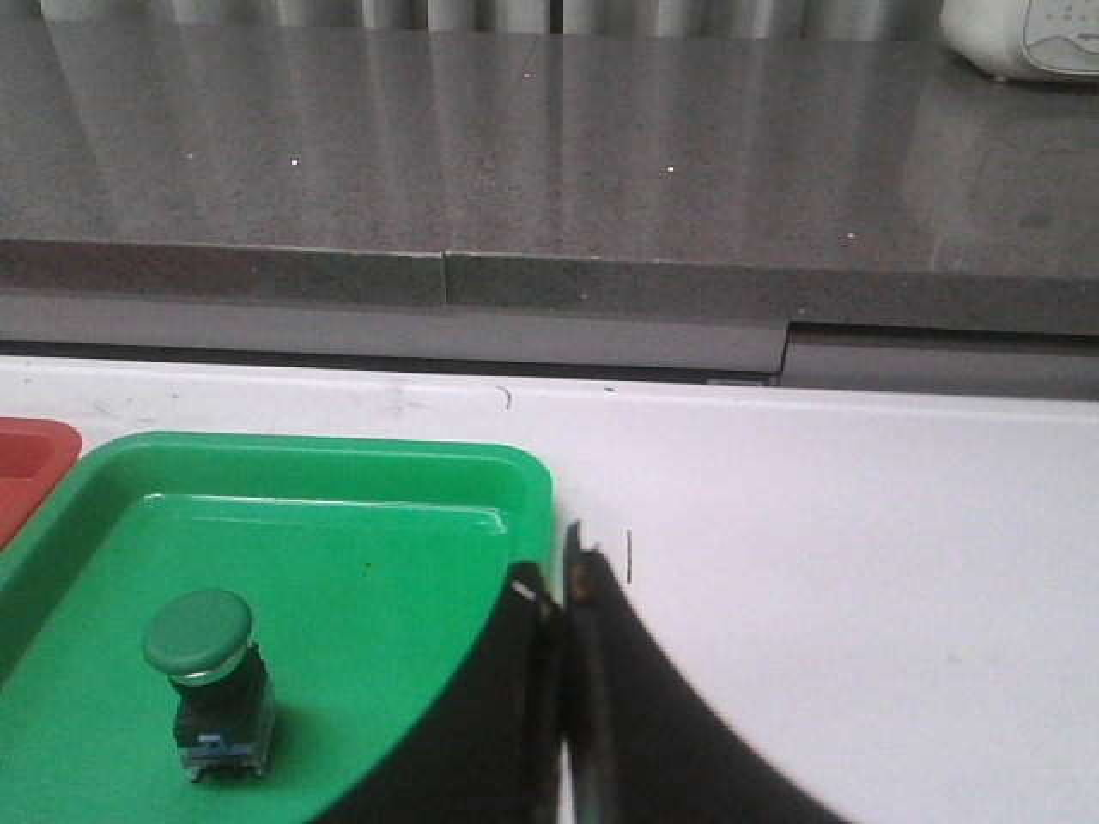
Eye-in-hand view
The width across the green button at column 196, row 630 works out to 1.4 inches.
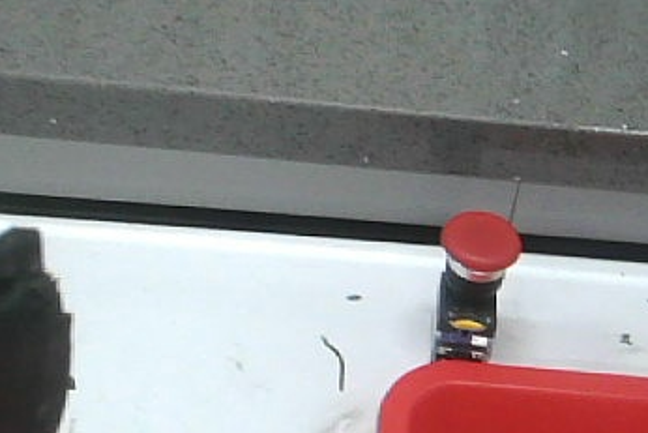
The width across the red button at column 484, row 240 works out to 1.4 inches.
